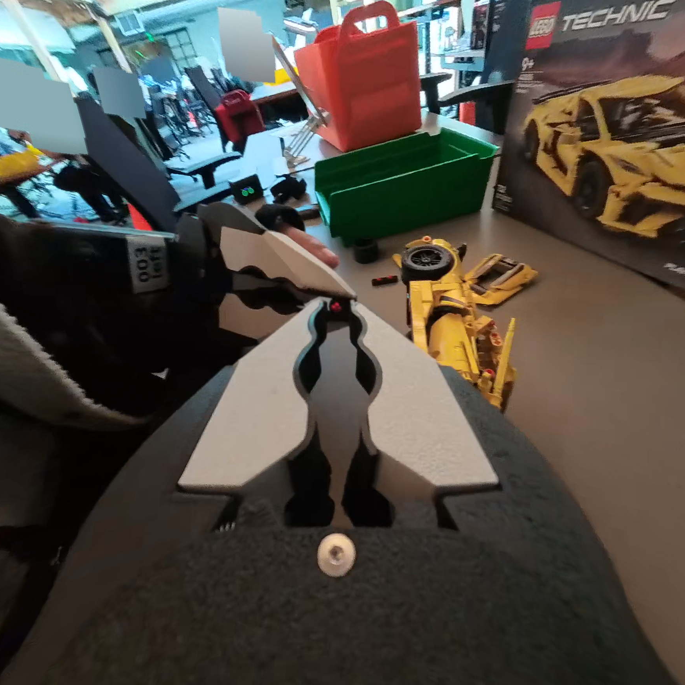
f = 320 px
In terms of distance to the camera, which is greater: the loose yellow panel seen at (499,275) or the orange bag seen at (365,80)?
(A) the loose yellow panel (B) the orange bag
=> (B) the orange bag
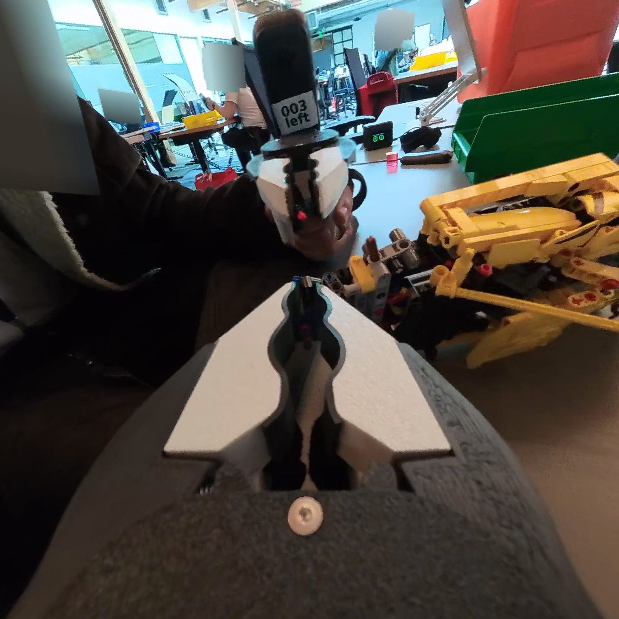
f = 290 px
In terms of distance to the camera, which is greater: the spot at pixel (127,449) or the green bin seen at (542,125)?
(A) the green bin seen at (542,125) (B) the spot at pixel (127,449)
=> (A) the green bin seen at (542,125)
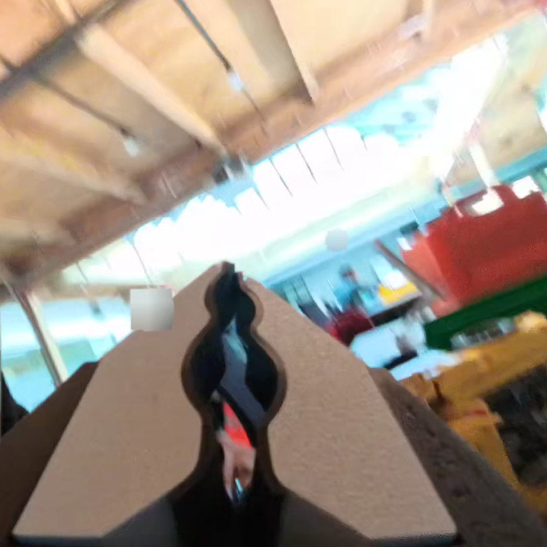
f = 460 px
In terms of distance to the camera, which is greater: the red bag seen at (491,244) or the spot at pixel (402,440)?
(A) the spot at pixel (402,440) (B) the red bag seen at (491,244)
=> (B) the red bag seen at (491,244)
